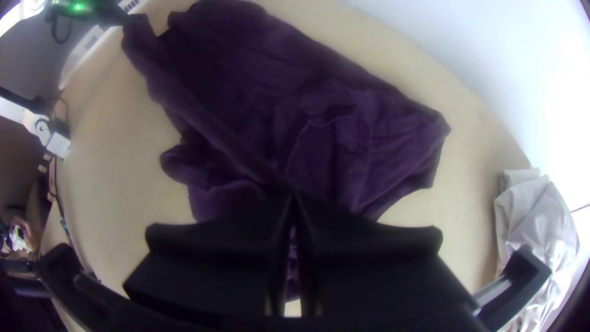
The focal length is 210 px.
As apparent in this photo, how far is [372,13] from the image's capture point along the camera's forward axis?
439mm

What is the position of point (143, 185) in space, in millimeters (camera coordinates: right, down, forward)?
(-217, 64, 239)

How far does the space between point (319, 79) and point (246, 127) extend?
109 mm

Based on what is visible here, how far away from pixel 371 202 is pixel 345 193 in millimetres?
36

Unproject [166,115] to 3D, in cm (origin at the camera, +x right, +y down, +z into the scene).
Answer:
(-19.6, -3.8, 27.6)

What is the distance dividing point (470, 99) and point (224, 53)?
43.4cm

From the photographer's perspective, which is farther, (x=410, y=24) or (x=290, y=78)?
(x=410, y=24)

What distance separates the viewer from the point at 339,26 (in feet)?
1.11

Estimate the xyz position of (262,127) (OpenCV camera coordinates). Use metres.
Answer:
(-0.039, -0.016, 0.247)

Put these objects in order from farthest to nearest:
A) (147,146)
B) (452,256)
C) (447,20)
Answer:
(447,20) > (147,146) > (452,256)

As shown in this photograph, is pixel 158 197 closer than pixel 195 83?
Yes

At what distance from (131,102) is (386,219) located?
44.1 cm

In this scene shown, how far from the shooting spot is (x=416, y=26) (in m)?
0.38

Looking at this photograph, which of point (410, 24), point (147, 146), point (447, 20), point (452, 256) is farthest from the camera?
point (410, 24)

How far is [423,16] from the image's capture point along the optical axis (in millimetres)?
347

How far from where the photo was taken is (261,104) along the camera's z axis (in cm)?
26.0

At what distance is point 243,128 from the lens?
25.3cm

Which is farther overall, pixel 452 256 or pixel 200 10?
pixel 200 10

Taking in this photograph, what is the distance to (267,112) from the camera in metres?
0.25

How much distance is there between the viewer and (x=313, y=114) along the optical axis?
0.24 meters

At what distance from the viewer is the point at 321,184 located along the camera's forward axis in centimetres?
21.9

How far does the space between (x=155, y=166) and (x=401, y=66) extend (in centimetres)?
40.9

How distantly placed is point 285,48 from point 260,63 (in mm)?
45
